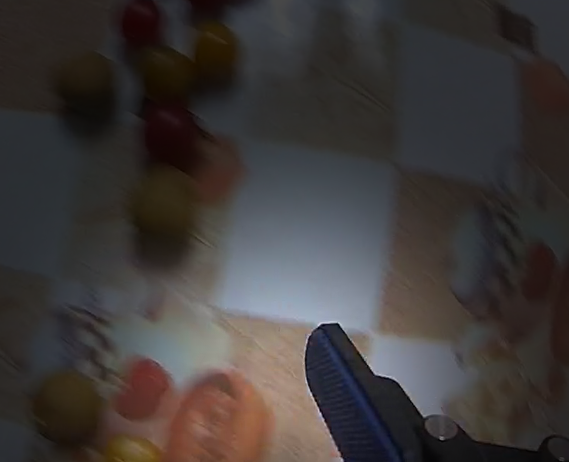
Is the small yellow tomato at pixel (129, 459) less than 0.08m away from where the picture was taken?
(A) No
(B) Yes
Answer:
(A)
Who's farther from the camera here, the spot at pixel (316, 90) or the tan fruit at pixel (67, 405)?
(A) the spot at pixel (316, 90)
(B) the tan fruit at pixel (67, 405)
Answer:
(A)
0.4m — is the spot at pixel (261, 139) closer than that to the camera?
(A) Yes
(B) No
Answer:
(A)
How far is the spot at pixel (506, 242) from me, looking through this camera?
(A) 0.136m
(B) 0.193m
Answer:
(B)
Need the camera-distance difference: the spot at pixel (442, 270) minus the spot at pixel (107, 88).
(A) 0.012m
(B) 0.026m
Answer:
(B)
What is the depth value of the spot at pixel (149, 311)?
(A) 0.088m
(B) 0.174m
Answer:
(B)
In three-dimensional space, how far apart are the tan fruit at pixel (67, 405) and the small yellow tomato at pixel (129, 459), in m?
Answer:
0.031m
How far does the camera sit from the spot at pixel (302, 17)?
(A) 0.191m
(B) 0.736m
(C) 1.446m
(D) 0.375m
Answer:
(A)
